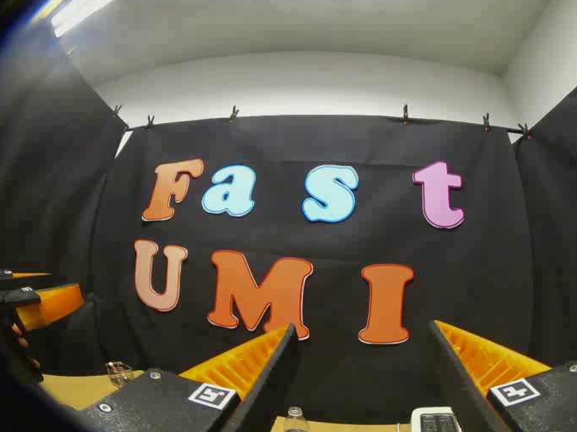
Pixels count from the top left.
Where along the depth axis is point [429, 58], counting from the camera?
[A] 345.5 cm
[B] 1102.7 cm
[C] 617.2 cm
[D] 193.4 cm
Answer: D
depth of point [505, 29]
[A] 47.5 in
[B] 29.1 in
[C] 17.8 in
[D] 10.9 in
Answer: A
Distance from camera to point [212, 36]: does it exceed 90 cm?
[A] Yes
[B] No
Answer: A
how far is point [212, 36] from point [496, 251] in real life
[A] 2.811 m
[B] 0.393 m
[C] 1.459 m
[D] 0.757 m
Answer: A
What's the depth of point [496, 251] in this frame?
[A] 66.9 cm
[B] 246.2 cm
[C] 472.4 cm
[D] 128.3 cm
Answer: A
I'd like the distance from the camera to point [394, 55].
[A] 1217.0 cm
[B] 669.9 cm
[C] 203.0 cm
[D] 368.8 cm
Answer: C
